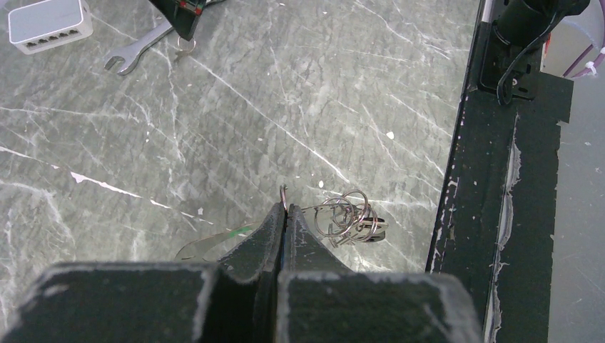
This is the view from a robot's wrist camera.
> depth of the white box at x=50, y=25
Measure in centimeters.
about 43.6 cm
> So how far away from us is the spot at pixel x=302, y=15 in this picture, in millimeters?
about 452 mm
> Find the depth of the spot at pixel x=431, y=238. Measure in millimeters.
about 333 mm
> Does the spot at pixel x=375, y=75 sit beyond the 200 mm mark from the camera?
yes
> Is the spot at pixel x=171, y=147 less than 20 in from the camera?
yes
